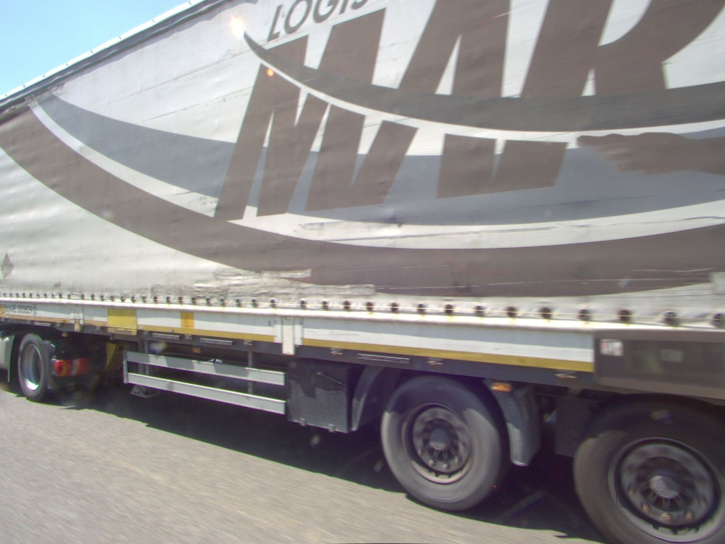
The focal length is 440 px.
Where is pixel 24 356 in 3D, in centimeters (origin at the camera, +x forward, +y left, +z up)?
(623, 458, -111)

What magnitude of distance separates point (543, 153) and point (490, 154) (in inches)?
12.3

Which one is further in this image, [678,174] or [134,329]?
[134,329]

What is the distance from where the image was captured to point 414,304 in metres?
2.94

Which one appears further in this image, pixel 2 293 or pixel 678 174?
pixel 2 293

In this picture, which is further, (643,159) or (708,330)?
(643,159)

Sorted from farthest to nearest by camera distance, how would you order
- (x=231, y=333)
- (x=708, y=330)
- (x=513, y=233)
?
1. (x=231, y=333)
2. (x=513, y=233)
3. (x=708, y=330)

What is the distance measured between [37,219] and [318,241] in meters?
4.65

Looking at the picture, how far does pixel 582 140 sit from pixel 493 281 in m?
0.89

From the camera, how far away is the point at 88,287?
5230 mm

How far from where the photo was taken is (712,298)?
6.81 ft

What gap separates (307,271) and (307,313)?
1.01ft

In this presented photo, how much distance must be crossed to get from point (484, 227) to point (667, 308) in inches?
40.9

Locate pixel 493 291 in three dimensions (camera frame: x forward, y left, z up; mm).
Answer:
(2649, -790, -112)

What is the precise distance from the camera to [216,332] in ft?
13.2

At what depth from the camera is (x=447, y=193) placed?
110 inches

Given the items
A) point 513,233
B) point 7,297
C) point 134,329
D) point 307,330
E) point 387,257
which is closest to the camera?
point 513,233

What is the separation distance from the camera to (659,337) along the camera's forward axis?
218 centimetres

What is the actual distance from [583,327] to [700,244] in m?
0.67

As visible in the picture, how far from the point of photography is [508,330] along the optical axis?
8.48ft

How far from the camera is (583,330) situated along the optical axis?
2381 millimetres

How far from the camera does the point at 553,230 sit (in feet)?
8.14

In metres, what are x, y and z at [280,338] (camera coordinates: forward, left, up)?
(3.60, 0.66, -0.52)
